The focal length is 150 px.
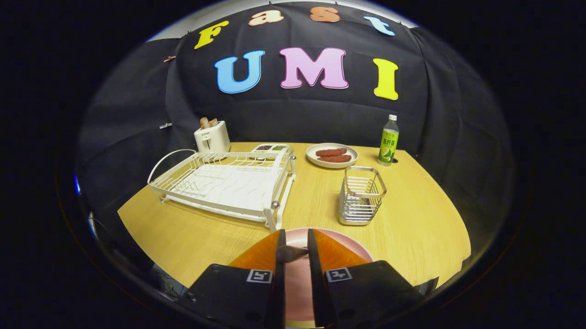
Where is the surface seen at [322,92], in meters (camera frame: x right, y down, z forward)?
(0.126, -0.442, 0.632)

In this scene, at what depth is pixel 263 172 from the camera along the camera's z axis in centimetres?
46.9

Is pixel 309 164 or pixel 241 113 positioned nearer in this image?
pixel 309 164

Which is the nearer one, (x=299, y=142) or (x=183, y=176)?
(x=183, y=176)

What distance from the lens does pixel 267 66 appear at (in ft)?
1.875

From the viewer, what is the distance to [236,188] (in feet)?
1.306

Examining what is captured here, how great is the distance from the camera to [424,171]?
0.443 meters

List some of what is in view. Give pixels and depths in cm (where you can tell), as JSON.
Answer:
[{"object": "pink plate", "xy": [352, 249]}, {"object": "white dish rack", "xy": [224, 183], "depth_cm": 42.4}, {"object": "spoon", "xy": [289, 252]}, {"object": "green bottle", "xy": [388, 146], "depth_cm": 46.2}, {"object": "toaster", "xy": [211, 136], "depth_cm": 51.1}, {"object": "wire basket", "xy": [361, 195]}]

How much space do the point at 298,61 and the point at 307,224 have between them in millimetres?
790

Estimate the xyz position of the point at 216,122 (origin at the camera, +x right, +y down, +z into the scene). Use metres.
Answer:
(-0.373, -0.254, 0.587)

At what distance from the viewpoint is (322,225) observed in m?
0.282

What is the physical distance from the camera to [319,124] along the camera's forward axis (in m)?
0.727

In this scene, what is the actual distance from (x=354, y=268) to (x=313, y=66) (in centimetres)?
81.9

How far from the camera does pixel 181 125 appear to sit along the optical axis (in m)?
0.757

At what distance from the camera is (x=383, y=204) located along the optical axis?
0.318 metres

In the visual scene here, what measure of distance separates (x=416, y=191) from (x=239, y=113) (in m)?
0.893

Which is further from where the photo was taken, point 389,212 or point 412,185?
point 412,185

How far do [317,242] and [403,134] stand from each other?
36.45 inches
